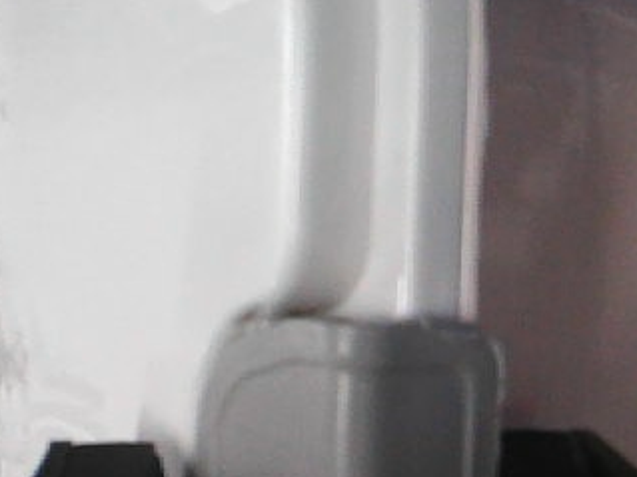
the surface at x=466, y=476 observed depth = 93 mm
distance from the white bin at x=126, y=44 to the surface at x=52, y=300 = 43 mm
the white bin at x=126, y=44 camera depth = 133 mm
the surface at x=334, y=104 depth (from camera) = 104 mm
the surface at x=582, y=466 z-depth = 101 mm
